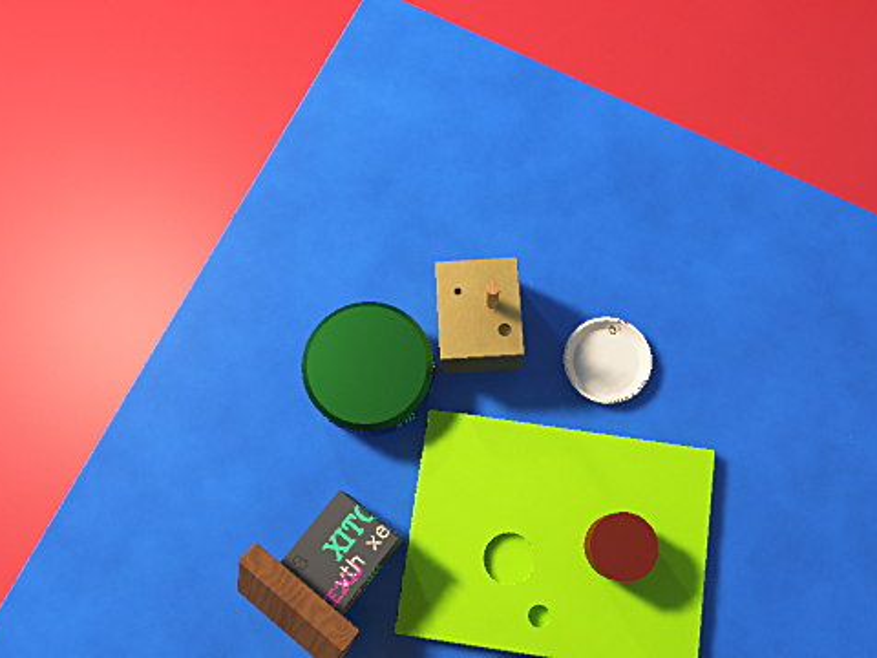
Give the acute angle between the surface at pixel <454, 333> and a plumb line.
~90°
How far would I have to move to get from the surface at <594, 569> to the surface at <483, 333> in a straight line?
~162 mm
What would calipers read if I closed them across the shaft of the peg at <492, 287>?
~8 mm
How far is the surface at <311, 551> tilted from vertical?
~90°
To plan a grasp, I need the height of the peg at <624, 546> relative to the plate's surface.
~30 mm
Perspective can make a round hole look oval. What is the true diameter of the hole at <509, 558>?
~33 mm
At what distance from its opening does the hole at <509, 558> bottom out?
~6 mm
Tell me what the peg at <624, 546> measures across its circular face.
~41 mm
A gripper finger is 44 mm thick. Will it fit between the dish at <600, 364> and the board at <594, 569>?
nope
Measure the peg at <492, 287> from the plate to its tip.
~34 mm
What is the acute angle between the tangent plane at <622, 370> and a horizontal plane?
~0°
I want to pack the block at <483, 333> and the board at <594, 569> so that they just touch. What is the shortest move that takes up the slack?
~26 mm
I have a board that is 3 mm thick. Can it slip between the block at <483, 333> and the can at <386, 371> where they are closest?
yep
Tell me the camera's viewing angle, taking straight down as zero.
~13°
